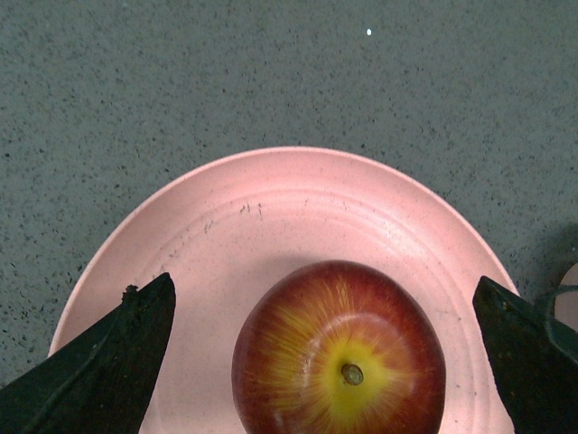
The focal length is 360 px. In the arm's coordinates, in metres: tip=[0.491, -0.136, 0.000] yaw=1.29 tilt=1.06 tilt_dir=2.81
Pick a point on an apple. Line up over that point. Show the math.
Apple: at (338, 354)
Spot straight below the gripper: (313, 307)
Gap right in the image ≈ 0.008 m
Gap up in the image ≈ -0.014 m
Image right, in the arm's axes = (cos(yaw), sin(yaw)) = (cos(1.29), sin(1.29)) = (0.277, 0.961)
Image up, in the arm's axes = (-sin(yaw), cos(yaw)) = (-0.961, 0.277)
Move = gap right × image right + gap up × image up = 0.008 × (0.277, 0.961) + (-0.014) × (-0.961, 0.277) = (0.016, 0.004) m
Target = tip + move = (0.491, -0.136) + (0.016, 0.004) = (0.507, -0.132) m
Length of the move = √(0.016² + 0.004²) = 0.016 m
Lined up before the move (within 0.02 m)? 0.016 < 0.02, so yes
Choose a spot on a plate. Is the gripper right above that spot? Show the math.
Plate: at (254, 216)
Spot straight below the gripper: (313, 307)
Gap right in the image ≈ -0.022 m
Gap up in the image ≈ 0.068 m
Image right, in the arm's axes = (cos(yaw), sin(yaw)) = (cos(1.29), sin(1.29)) = (0.277, 0.961)
Image up, in the arm's axes = (-sin(yaw), cos(yaw)) = (-0.961, 0.277)
Move = gap right × image right + gap up × image up = -0.022 × (0.277, 0.961) + 0.068 × (-0.961, 0.277) = (-0.071, -0.002) m
Target = tip + move = (0.491, -0.136) + (-0.071, -0.002) = (0.420, -0.138) m
Length of the move = √((-0.071)² + (-0.002)²) = 0.071 m
Lined up (within 0.02 m)? 0.071 ≥ 0.02, so no
